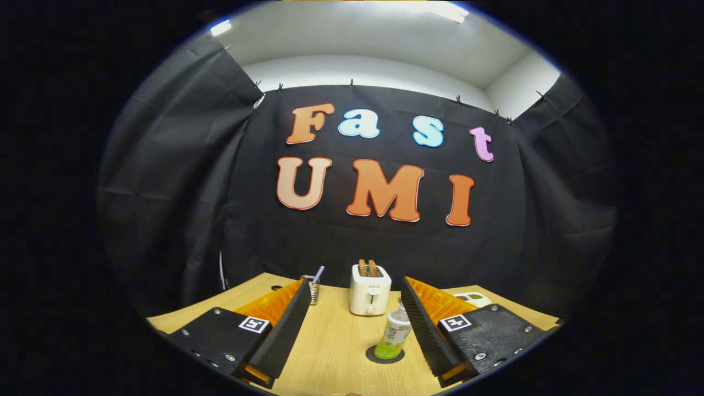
Comparing how far the surface at <380, 306> and the surface at <344, 235> are from the camera, the farther is the surface at <344, 235>.
When the surface at <436, 80> and the surface at <336, 184> are compared by camera distance, the farther is the surface at <436, 80>.
Straight-line distance, the surface at <487, 211> to the surface at <336, 184>: 83 cm.
